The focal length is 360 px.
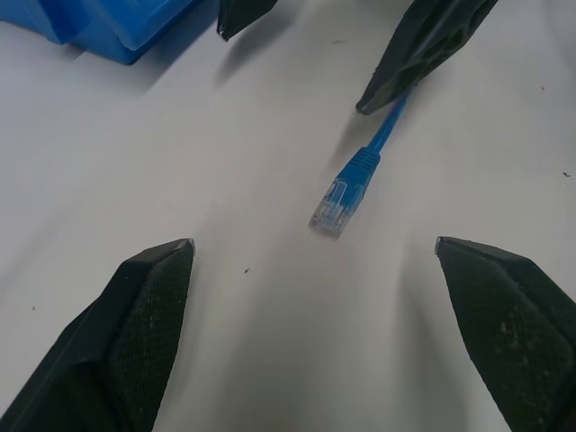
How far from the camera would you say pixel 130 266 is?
7.5cm

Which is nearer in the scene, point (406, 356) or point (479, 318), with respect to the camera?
point (479, 318)

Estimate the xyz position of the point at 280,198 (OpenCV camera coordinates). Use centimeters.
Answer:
(-0.3, -0.7, 13.5)

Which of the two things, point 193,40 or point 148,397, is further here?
point 193,40

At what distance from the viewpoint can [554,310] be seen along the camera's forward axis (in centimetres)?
6.1

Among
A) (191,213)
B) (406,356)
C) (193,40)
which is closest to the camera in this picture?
(406,356)

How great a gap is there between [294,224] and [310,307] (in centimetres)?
3.1

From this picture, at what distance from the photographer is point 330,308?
0.115m

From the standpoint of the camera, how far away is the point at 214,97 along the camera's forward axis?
0.163 meters

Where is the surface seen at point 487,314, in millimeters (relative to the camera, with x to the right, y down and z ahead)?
(44, 21, 77)

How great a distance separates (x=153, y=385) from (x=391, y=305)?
0.075m

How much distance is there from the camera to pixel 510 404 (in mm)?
69

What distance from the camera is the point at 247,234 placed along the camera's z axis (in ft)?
0.420

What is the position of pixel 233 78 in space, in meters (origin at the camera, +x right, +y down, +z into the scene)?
(-0.026, -0.067, 0.170)

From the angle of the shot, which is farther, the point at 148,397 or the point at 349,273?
the point at 349,273

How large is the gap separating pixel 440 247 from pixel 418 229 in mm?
27

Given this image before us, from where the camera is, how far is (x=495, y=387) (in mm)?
74

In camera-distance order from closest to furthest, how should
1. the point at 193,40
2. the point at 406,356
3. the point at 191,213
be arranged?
the point at 406,356, the point at 191,213, the point at 193,40

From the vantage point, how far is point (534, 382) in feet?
0.206

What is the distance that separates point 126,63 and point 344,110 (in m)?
0.109

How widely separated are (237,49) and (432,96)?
0.326 ft

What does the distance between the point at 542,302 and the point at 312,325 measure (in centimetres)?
6.5

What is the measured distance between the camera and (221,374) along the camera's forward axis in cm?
10.5
